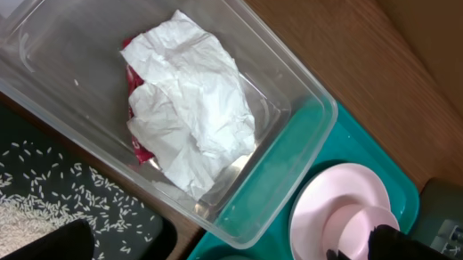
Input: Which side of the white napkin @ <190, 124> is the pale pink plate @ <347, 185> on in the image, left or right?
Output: right
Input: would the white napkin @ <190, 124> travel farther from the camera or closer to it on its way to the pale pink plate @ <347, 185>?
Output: farther
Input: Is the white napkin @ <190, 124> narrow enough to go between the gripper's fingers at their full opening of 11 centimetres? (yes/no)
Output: no
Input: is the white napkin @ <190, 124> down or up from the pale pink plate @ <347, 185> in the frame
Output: up
